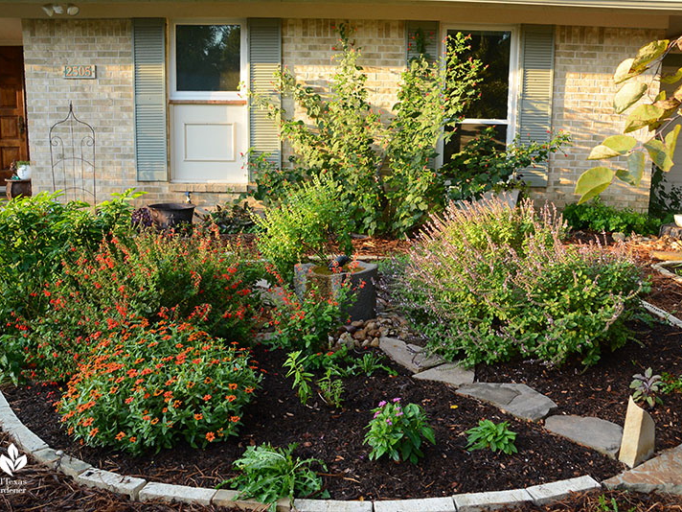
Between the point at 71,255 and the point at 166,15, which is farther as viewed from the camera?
the point at 166,15

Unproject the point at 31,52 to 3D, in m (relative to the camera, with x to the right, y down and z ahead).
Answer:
(-4.05, -2.66, 8.25)

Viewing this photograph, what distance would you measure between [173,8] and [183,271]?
16.9 ft

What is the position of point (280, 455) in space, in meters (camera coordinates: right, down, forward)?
(-0.26, 0.84, 2.69)

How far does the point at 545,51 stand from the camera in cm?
839

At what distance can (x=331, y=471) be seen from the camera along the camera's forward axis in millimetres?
2763

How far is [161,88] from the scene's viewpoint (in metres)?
8.31

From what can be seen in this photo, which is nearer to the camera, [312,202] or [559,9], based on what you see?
[312,202]

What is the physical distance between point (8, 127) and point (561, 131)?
887 cm

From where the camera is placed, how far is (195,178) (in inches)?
341

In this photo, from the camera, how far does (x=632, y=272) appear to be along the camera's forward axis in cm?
395

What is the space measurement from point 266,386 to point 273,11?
5.71m

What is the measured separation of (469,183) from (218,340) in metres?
4.72

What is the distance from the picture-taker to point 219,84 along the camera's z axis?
856 centimetres

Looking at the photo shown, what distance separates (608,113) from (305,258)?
18.4ft

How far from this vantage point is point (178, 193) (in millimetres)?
8539

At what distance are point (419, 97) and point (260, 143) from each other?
2.21 meters

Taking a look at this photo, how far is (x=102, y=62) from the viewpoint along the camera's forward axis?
831cm

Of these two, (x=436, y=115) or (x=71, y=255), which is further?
(x=436, y=115)

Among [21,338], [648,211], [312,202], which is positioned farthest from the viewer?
[648,211]

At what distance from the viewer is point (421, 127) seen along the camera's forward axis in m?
7.37

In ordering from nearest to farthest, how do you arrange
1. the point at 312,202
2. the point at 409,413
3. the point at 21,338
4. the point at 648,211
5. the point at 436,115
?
the point at 409,413 → the point at 21,338 → the point at 312,202 → the point at 436,115 → the point at 648,211

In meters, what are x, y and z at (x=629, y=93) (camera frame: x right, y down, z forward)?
(0.51, -0.28, 1.13)
